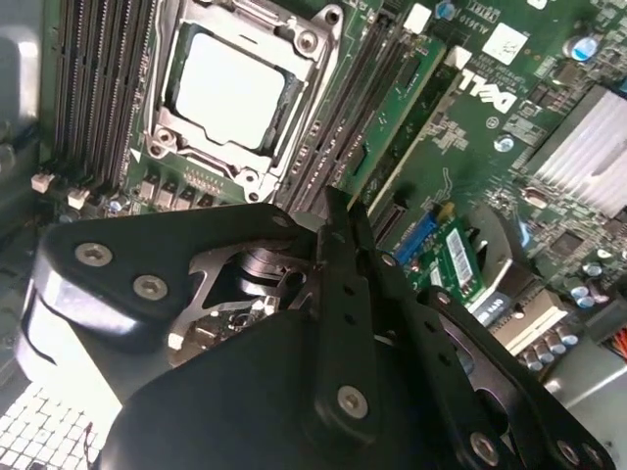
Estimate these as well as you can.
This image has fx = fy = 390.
Input: Find the distance between point (524, 357) and the camera. In metres, please. No need to be exact.
Output: Around 0.24 m.
Input: Quick one: point (120, 282) nearer the lens than point (369, 146)? Write 1 for yes and 0 for no.
Output: 1
Input: Any idea how far point (369, 146) is from point (554, 33)? In metres, please. No need to be exact.
Output: Around 0.08 m.
Input: Tell me how far into the scene point (439, 136) sits, measured from the camera. In metres, please. No need to be exact.
Output: Around 0.18 m.
